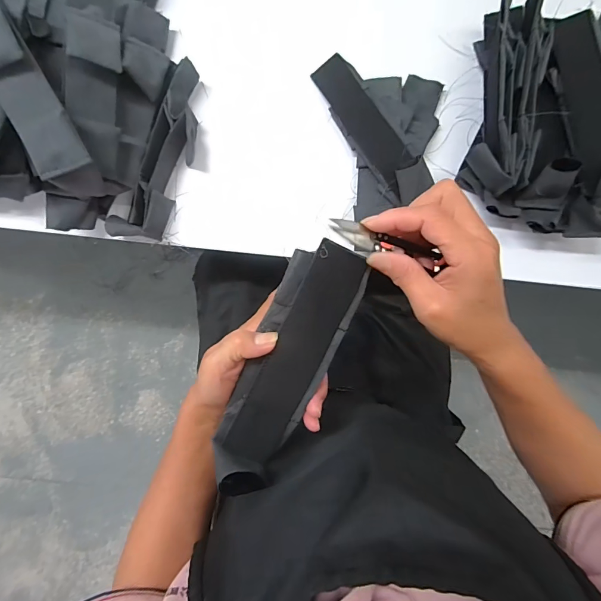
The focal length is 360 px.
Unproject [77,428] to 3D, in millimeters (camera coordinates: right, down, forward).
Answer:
(-849, 486, 1329)

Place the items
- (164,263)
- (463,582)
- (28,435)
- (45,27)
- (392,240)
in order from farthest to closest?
1. (28,435)
2. (164,263)
3. (45,27)
4. (392,240)
5. (463,582)

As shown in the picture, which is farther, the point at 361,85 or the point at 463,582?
the point at 361,85

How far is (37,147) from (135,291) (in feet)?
3.283

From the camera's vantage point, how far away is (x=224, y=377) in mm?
255

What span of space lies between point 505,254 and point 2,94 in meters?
0.559

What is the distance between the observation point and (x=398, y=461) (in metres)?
0.237

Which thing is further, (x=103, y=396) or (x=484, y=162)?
(x=103, y=396)

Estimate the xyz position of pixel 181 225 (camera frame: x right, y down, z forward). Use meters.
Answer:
(-0.148, -0.093, 0.439)

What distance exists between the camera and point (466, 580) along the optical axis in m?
0.162

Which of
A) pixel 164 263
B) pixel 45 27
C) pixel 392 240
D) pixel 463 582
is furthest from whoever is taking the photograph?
pixel 164 263

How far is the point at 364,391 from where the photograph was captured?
1.474 feet

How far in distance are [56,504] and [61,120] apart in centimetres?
165.0

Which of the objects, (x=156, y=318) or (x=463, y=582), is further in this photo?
(x=156, y=318)

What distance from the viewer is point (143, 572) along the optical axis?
289mm

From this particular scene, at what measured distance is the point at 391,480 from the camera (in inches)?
8.50

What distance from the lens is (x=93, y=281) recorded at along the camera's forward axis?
3.930 ft

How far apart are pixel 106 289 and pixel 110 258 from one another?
0.371 feet

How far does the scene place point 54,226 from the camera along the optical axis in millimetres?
380

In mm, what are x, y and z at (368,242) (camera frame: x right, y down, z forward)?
(45, -39, 246)

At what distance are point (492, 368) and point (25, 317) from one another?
59.86 inches

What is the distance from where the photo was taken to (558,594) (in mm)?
181

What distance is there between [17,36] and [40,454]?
1.545 m
